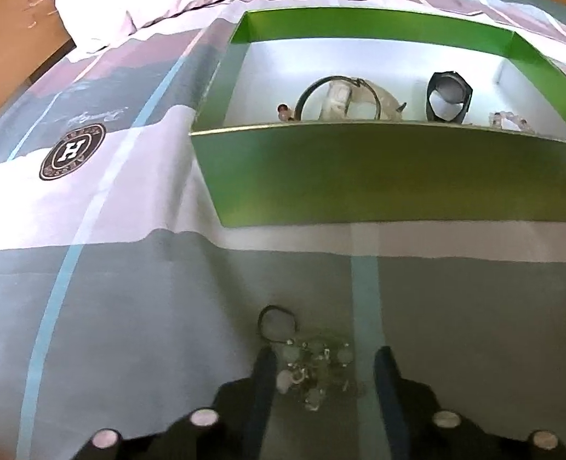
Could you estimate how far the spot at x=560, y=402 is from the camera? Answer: 11.4 cm
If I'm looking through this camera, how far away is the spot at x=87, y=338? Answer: 16.7 cm
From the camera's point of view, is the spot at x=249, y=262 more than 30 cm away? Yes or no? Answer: No
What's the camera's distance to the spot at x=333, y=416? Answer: 13.2 cm
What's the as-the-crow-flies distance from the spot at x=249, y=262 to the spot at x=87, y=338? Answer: 10.8 cm
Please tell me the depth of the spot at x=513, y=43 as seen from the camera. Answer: 25.1 cm
